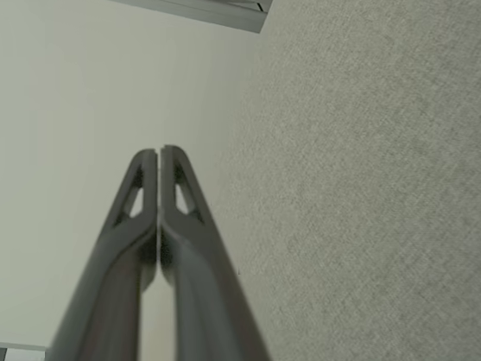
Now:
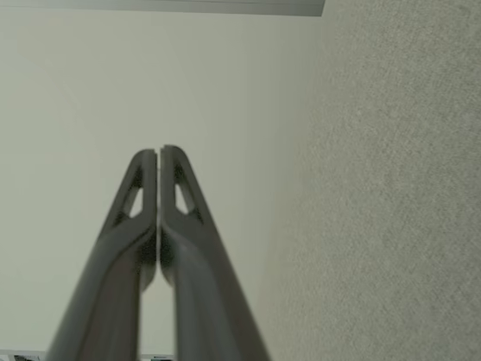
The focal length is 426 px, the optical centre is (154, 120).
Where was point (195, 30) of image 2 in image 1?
[138, 25]
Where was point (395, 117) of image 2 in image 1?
[315, 132]
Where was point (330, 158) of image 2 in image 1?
[249, 165]
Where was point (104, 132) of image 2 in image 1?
[30, 114]
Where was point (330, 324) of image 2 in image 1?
hidden
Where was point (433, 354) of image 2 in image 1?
[319, 355]
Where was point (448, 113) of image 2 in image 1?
[362, 132]
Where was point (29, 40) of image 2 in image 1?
out of view
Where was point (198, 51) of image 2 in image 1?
[138, 46]
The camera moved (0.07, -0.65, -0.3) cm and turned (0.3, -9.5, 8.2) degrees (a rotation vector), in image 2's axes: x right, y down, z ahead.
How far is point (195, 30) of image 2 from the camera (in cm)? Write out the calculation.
Match in image 1: (138, 25)
Lens distortion: small
With the camera's turn undone = (138, 25) rotated by (-0.3, 9.5, -8.2) degrees = (195, 25)
Disparity in y = 25 - 30 = -5 px, too small to triangulate
Depth ≈ 70.8 cm
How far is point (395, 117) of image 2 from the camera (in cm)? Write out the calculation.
Match in image 1: (315, 132)
Lens distortion: small
With the camera's turn undone = (315, 132) rotated by (-0.3, 9.5, -8.2) degrees = (402, 105)
Disparity in y = 105 - 117 = -12 px
Pixels from centre = 105 - 120 = -15 px
Depth = (focal length * move down - pixels from centre * move ahead) / disparity = (426 * (-0.65) - (-15) * (-0.3)) / (-12) = (-276.9 - 4.5) / (-12) = -281.4 / (-12) = 23.4 cm
